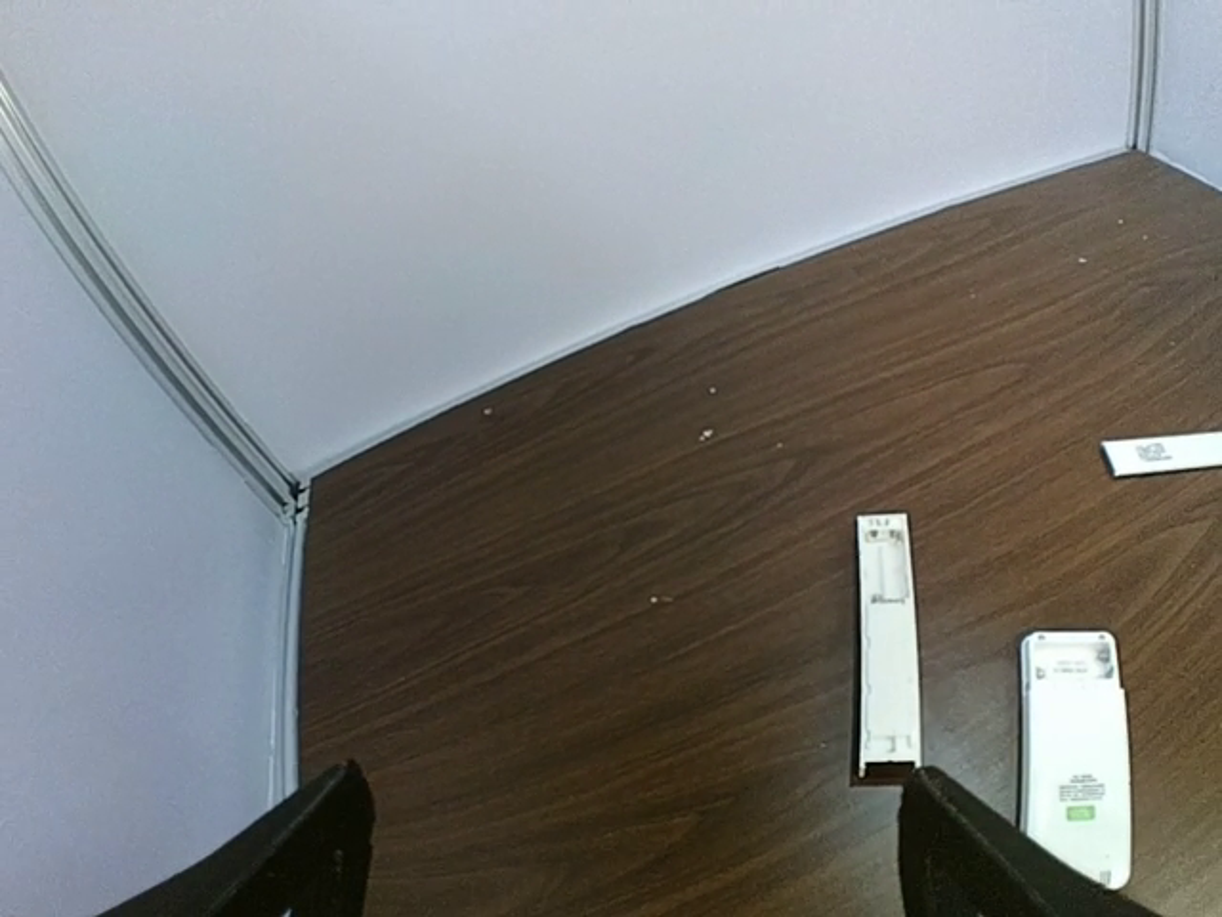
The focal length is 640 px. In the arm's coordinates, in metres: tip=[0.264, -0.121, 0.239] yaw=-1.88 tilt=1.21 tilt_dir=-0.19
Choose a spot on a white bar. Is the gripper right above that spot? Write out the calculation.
White bar: pixel (884, 549)
Going straight down, the gripper lands at: (772, 913)
Offset right in the picture ≈ 0.085 m
Offset up in the picture ≈ 0.183 m
Picture right, in the arm's axes = (cos(yaw), sin(yaw)) = (cos(-1.88), sin(-1.88)) = (-0.304, -0.953)
Picture up, in the arm's axes = (-sin(yaw), cos(yaw)) = (0.953, -0.304)
Move = offset right × picture right + offset up × picture up = 0.085 × (-0.304, -0.953) + 0.183 × (0.953, -0.304) = (0.149, -0.137) m
New position = tip + move = (0.264, -0.121) + (0.149, -0.137) = (0.413, -0.258) m
Length of the move = √(0.149² + (-0.137)²) = 0.202 m
Lined up (within 0.02 m)? 0.202 ≥ 0.02, so no
